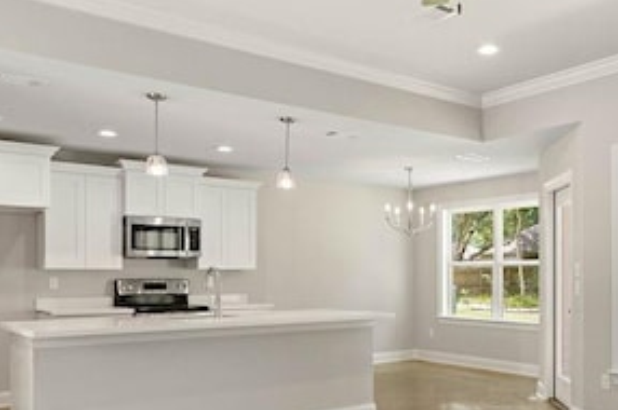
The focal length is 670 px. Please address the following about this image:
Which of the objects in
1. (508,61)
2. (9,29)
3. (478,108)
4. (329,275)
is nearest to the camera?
(9,29)

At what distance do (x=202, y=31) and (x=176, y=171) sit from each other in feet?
10.1

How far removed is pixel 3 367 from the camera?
6.90 meters

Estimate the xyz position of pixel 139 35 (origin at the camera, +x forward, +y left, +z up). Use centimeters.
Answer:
(456, 99, 100)

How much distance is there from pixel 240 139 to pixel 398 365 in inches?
158

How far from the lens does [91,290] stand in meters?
7.45

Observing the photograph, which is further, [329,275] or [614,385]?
[329,275]

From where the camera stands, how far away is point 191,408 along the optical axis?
16.0ft

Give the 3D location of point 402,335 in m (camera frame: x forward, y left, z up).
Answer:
(9.51, -1.36, -1.89)

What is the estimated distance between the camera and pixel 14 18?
420 centimetres

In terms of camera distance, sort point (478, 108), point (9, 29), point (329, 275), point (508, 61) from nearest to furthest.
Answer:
point (9, 29) → point (508, 61) → point (478, 108) → point (329, 275)

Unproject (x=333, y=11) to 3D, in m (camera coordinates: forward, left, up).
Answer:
(4.34, -0.18, 1.15)

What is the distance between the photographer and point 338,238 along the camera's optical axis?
30.0ft

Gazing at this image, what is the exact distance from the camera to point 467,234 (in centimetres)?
902

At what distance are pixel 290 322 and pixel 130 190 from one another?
2955 millimetres

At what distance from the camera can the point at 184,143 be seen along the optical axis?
6.95m

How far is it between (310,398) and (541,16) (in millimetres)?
3302

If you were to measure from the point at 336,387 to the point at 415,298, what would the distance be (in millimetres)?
4381

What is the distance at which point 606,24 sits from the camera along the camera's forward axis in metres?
4.27

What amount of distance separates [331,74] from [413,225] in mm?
4829

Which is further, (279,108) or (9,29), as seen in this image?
(279,108)

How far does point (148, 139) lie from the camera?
6.79 meters

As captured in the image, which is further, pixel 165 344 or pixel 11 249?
pixel 11 249
